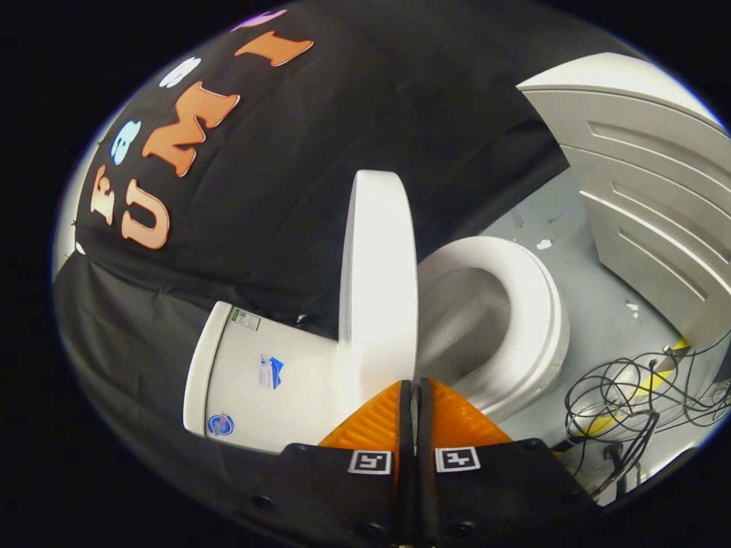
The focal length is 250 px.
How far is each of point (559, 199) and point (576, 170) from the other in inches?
23.88

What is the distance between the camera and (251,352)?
476 mm

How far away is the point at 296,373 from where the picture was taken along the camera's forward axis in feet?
1.605

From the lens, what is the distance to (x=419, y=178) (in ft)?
2.760

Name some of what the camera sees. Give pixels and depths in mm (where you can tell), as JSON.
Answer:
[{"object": "cistern", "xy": [263, 377], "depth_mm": 440}, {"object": "floor", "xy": [605, 304], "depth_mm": 425}, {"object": "toilet lid", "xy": [377, 281]}]

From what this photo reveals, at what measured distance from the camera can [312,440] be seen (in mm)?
367

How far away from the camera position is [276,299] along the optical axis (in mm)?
1196

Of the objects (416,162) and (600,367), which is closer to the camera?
(600,367)

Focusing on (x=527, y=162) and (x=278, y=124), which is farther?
(x=527, y=162)

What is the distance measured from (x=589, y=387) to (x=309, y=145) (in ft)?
3.794

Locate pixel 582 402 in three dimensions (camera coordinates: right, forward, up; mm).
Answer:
(506, 350, -364)

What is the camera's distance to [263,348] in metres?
0.499

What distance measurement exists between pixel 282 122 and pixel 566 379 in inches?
47.56

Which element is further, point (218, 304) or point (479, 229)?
point (479, 229)

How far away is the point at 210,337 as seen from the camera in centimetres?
43.7

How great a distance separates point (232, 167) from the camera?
0.717 metres

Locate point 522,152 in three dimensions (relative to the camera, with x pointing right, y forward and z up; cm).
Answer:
(60.2, 75.0, 58.7)

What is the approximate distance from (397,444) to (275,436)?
1.367 ft
